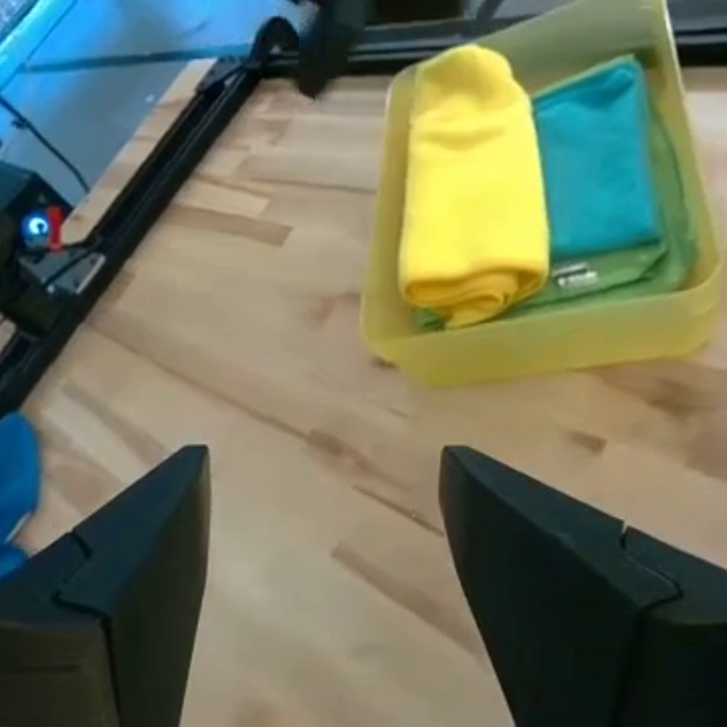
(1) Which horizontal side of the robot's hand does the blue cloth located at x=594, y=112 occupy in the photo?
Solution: right
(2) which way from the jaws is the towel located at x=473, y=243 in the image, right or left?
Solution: right
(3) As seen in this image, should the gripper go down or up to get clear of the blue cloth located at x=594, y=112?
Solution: down
